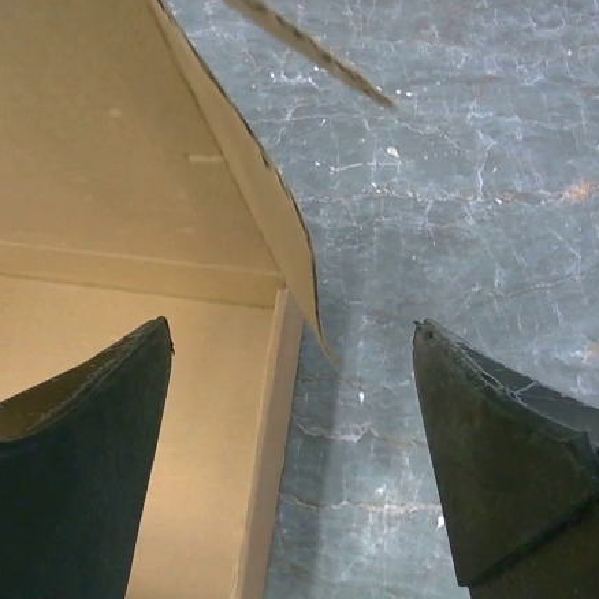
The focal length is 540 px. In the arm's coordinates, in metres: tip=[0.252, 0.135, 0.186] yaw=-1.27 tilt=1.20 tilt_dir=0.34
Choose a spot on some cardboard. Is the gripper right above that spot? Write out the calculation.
Cardboard: pixel (64, 174)
Spot straight below the gripper: (319, 392)
Error right in the image ≈ -0.079 m
Error up in the image ≈ 0.059 m
Image right, in the arm's axes = (cos(yaw), sin(yaw)) = (cos(-1.27), sin(-1.27)) = (0.296, -0.955)
Image up, in the arm's axes = (-sin(yaw), cos(yaw)) = (0.955, 0.296)
Move = error right × image right + error up × image up = -0.079 × (0.296, -0.955) + 0.059 × (0.955, 0.296) = (0.033, 0.093) m
Target = tip + move = (0.252, 0.135) + (0.033, 0.093) = (0.285, 0.228) m
Distance to move = √(0.033² + 0.093²) = 0.099 m
Lined up (within 0.02 m)? 0.099 ≥ 0.02, so no
